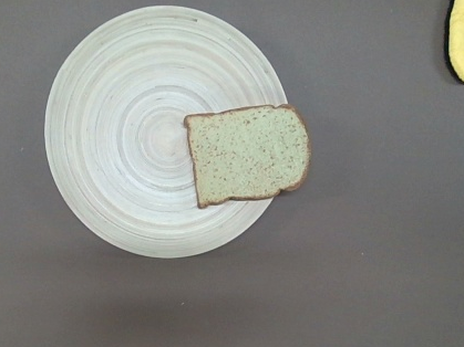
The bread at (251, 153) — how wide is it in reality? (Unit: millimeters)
139 millimeters

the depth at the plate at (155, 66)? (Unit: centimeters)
51.9 centimeters

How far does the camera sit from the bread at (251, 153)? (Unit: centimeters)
50.9 centimeters

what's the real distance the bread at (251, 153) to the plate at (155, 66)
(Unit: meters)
0.157 meters

